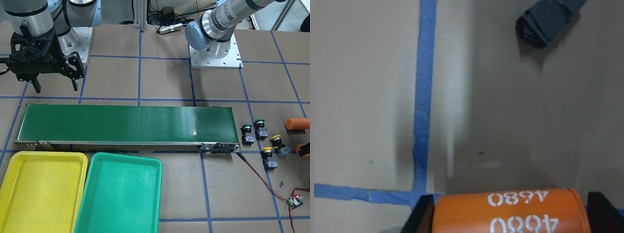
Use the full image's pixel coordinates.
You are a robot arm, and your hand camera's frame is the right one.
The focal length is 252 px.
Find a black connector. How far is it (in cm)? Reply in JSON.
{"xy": [548, 18], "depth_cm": 13.4}
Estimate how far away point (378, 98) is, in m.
0.155
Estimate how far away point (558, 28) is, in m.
0.135
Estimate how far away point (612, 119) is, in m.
0.159
